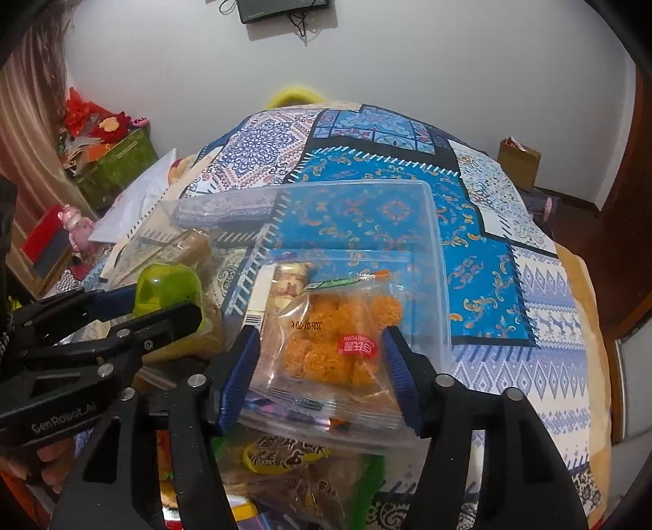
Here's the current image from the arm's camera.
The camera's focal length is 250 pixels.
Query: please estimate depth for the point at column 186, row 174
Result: Depth: 0.404 m.
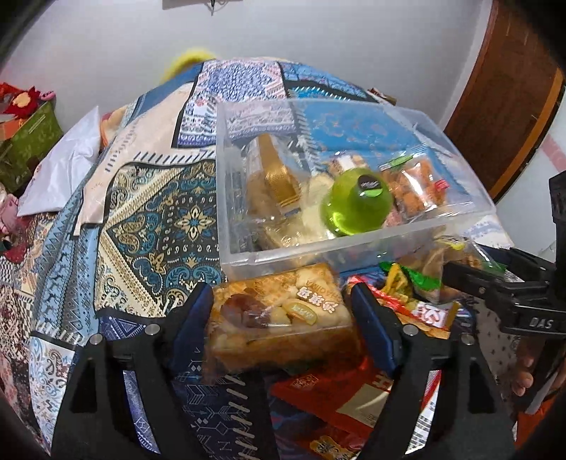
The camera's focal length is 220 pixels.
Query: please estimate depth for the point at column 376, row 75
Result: Depth: 1.127 m.
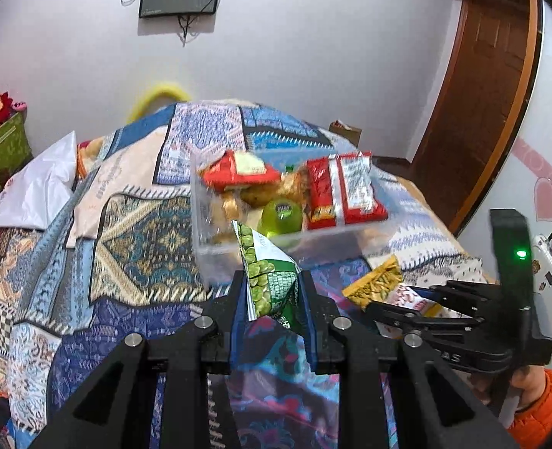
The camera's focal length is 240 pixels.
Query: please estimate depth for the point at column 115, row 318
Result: Depth: 0.189 m.
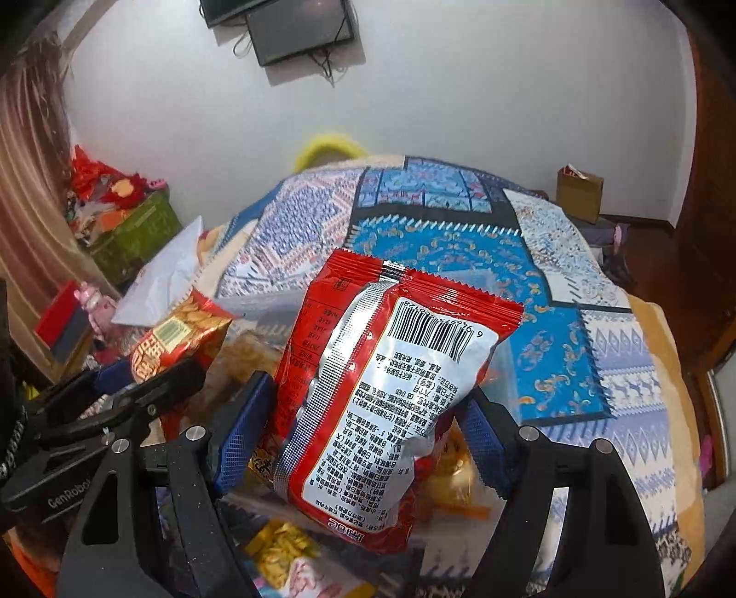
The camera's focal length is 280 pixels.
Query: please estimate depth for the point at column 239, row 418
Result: Depth: 0.080 m.
